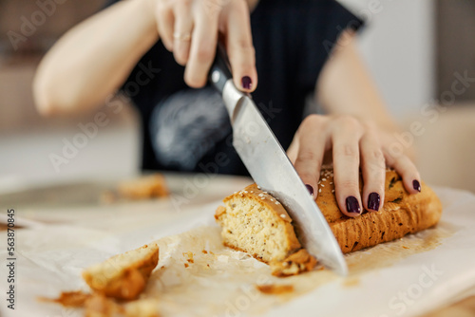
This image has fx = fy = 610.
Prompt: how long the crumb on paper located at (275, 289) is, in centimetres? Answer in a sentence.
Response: Lengthwise, the crumb on paper located at (275, 289) comes in at around 2.4 centimetres.

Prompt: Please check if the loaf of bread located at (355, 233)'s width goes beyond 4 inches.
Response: No.

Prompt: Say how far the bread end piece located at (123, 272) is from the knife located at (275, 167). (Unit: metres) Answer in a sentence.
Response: Taking depth into account, the bread end piece located at (123, 272) and the knife located at (275, 167) are 0.138 metres apart.

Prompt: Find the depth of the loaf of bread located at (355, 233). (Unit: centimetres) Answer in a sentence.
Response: In this image, the depth of the loaf of bread located at (355, 233) is roughly 45.8 centimetres.

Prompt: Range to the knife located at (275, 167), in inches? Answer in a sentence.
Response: Relative to the camera, the knife located at (275, 167) sits at a depth of 18.1 inches.

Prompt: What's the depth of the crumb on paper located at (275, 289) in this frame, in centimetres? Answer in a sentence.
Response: The crumb on paper located at (275, 289) lies at roughly 39.6 centimetres from the camera.

